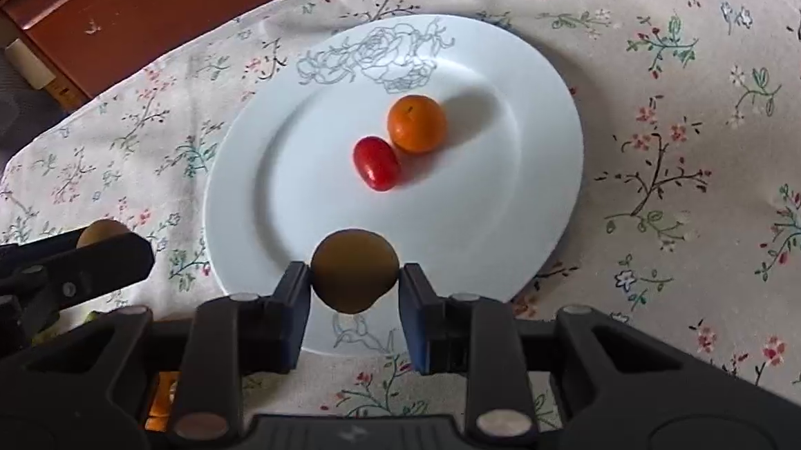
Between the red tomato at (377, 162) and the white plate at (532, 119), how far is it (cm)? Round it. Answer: Straight line: 8 centimetres.
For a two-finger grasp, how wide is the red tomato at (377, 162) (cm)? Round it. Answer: roughly 2 centimetres
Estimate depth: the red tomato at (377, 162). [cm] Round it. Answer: 25 centimetres or so.
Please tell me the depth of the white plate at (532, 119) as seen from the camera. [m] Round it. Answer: I'd say 0.24 metres.
